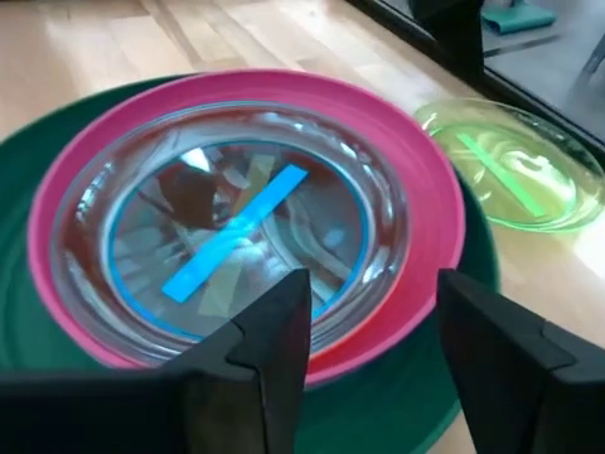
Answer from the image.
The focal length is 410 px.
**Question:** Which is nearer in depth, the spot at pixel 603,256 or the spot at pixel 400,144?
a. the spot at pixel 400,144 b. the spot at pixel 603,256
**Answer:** a. the spot at pixel 400,144

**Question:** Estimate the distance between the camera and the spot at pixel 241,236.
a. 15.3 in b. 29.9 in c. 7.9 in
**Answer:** c. 7.9 in

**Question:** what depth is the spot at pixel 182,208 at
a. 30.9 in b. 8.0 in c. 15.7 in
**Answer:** b. 8.0 in

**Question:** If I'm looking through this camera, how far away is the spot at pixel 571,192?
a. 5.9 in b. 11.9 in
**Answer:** b. 11.9 in

